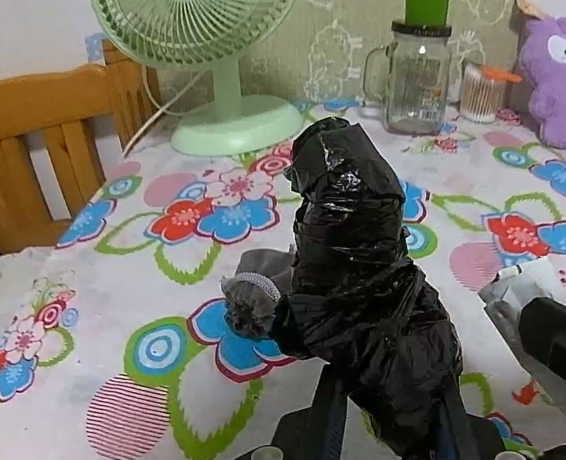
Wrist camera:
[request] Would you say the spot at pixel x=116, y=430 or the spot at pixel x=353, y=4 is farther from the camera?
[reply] the spot at pixel x=353, y=4
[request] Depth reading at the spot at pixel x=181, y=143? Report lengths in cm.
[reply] 50.5 cm
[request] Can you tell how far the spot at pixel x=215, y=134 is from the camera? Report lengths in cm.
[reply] 48.6 cm
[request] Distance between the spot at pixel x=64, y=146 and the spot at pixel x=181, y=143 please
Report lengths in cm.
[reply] 31.0 cm
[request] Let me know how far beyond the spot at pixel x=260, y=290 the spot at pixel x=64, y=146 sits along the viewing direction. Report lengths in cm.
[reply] 42.0 cm
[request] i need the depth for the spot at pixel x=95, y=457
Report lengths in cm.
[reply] 19.5 cm
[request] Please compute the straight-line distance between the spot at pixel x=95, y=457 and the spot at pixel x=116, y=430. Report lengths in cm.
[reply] 2.2 cm
